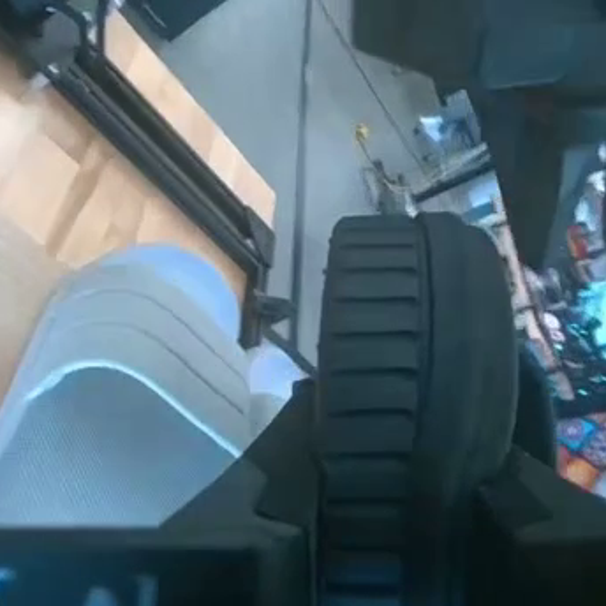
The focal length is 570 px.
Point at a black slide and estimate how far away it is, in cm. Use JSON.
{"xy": [414, 428], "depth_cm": 7.0}
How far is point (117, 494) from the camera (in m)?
0.228
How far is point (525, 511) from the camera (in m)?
0.058
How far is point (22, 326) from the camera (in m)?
0.246
